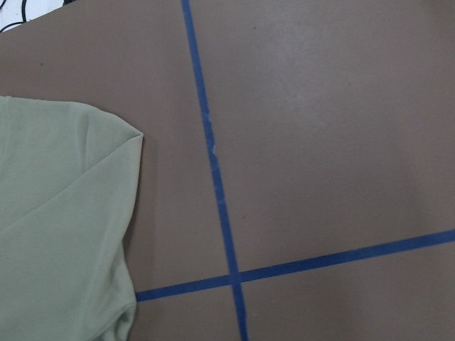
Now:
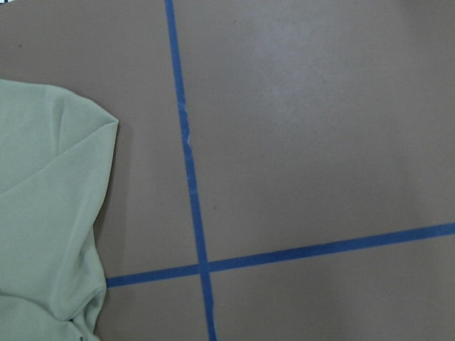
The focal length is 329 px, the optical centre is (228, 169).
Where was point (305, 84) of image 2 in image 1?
[330, 87]
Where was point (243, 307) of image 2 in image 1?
[279, 319]
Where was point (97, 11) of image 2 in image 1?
[116, 27]
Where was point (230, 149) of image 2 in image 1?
[256, 157]
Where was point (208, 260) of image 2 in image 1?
[239, 270]
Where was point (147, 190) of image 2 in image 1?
[174, 201]
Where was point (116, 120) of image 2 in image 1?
[141, 133]
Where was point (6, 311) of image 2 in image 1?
[40, 328]
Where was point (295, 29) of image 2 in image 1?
[316, 32]
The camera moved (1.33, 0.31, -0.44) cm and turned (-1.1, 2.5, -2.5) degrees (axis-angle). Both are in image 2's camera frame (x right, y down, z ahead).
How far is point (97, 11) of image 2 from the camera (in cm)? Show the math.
Same point in image 1: (116, 27)
Lens distortion: small
With the camera's turn undone = (116, 27) rotated by (1.1, -2.5, 2.5) degrees = (105, 12)
Shift in x = 105 - 97 = 8 px, too small to triangulate
Estimated depth ≈ 42.6 cm
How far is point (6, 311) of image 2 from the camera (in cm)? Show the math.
Same point in image 1: (40, 328)
Lens distortion: small
With the camera's turn undone = (40, 328) rotated by (1.1, -2.5, 2.5) degrees = (15, 316)
Shift in x = 15 - 6 = 9 px, too small to triangulate
Estimated depth ≈ 36.1 cm
